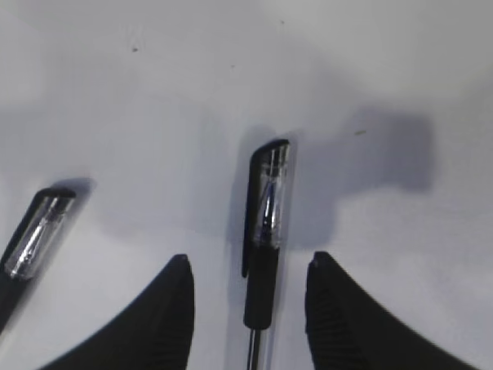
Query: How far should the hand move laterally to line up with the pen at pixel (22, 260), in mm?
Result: left by 80
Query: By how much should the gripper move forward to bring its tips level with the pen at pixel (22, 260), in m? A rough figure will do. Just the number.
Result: 0.02
